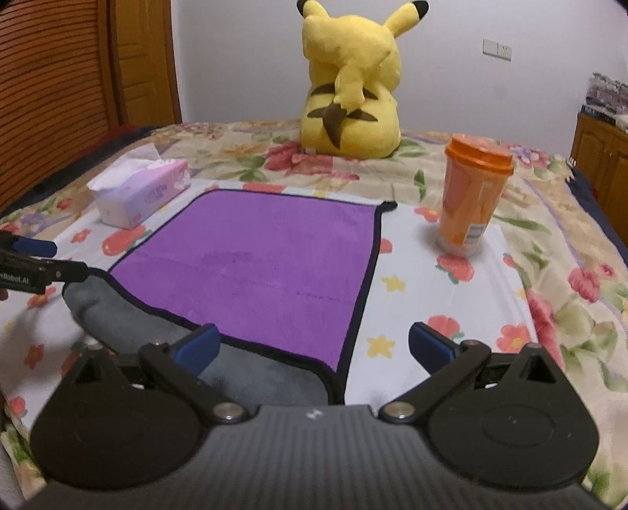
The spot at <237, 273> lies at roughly 29.7 cm from the camera.
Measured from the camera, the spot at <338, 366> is 21.3 cm away.
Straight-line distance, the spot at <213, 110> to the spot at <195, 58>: 41.6 cm.
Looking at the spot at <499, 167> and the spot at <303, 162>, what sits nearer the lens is the spot at <499, 167>.
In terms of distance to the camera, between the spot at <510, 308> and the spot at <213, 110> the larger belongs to the spot at <213, 110>.
